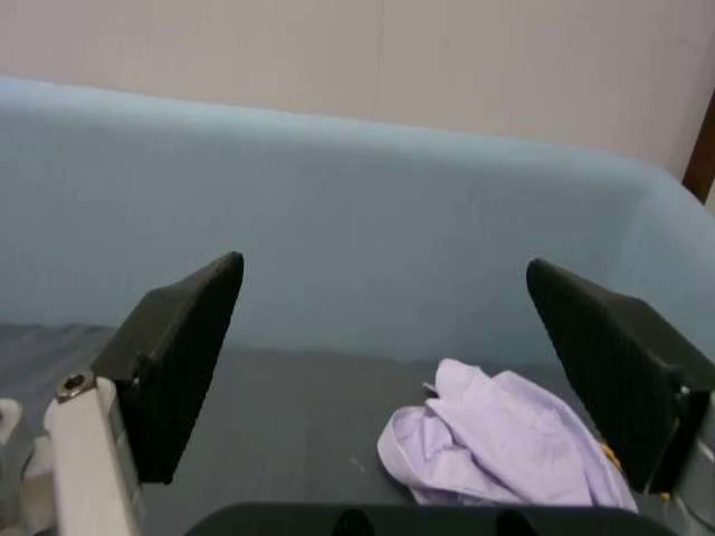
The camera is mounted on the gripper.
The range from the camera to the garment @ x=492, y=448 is 0.47 m.
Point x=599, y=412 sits 0.10 m from the camera.
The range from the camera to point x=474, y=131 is 0.72 m.
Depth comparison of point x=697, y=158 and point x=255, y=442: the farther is point x=697, y=158.
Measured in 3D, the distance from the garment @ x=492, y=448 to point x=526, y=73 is 0.52 m.
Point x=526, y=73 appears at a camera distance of 0.68 m.
